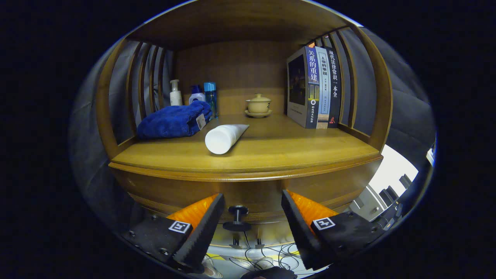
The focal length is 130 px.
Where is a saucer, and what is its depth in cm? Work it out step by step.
Position in the image: (257, 115)
Opposite edges: (246, 113), (271, 113)
Size in the image = 271 - 246 = 25 px
Real size ≈ 8.3 cm
Distance = focal length * real size / size in the image = 130 * 8.3 / 25 = 43.2 cm
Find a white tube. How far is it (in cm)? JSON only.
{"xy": [223, 136], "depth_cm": 16.4}
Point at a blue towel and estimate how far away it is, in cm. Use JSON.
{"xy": [171, 122], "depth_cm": 23.6}
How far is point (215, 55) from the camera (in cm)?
37.0
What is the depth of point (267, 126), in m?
0.311
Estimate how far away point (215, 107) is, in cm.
42.3
